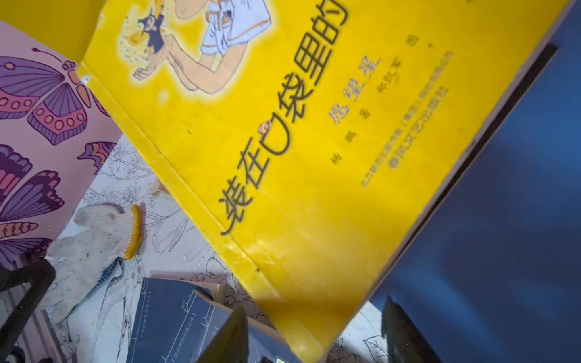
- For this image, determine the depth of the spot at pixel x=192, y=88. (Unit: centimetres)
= 12.9
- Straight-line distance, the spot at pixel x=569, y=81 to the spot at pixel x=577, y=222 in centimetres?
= 5.8
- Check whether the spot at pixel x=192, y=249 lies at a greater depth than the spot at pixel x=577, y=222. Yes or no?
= yes
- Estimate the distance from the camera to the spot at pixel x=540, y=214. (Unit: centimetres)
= 10.4
